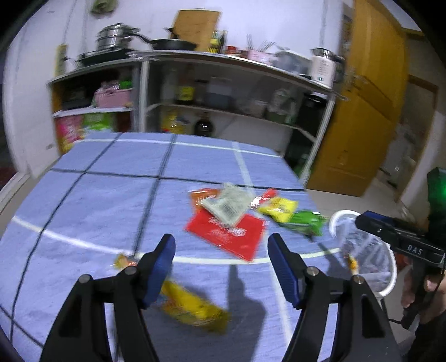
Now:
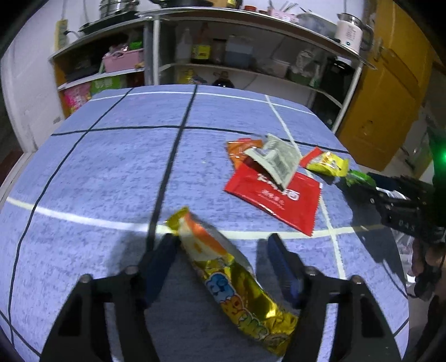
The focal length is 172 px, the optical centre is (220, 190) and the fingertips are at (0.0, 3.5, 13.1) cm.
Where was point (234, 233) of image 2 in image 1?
[190, 259]
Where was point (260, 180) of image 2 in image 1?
[210, 222]
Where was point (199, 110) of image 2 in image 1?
[173, 161]
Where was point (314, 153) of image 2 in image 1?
[267, 196]
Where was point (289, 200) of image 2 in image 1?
[235, 236]
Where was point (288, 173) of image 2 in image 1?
[235, 215]
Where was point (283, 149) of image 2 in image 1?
[234, 196]
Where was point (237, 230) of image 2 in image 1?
[193, 257]
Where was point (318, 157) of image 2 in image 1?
[268, 200]
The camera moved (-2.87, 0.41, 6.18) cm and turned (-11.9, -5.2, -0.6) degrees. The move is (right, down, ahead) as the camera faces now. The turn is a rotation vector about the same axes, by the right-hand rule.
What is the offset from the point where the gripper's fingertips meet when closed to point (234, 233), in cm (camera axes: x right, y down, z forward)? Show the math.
In image 1: (190, 259)
Lens distortion: too large to triangulate
Estimated depth ~ 13.2 cm
Right of the camera = (x - centre x) * depth / focal length = (234 - 220) * 13.2 / 172 = 1.1 cm
Down from the camera = (y - centre y) * depth / focal length = (233 - 190) * 13.2 / 172 = 3.3 cm
From the fingertips = (right, down, depth) - fingertips = (1.1, 3.3, 13.2) - (0.0, 3.5, 13.1) = (1.1, -0.2, 0.1) cm
Would closing now pinch that exact spot? yes
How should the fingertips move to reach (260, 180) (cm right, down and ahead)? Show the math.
In image 1: (210, 222)
Lens distortion: small
With the camera's turn undone = (210, 222) rotated by (11.9, 5.2, 0.6) degrees = (226, 186)
Disparity in x = 226 - 260 = -34 px
Pixels from centre = 226 - 220 = 6 px
Depth = (focal length * move right - pixels from centre * move ahead) / disparity = (172 * (-2.87) - 6 * 6.18) / (-34) = (-493.64 - 37.08) / (-34) = -530.72 / (-34) = 15.6 cm
Right of the camera = (x - centre x) * depth / focal length = (260 - 220) * 15.6 / 172 = 3.6 cm
Down from the camera = (y - centre y) * depth / focal length = (180 - 190) * 15.6 / 172 = -0.9 cm
From the fingertips = (right, down, depth) - fingertips = (3.6, -0.9, 15.6) - (0.0, 3.5, 13.1) = (3.6, -4.4, 2.5) cm
Would closing now pinch that exact spot? no
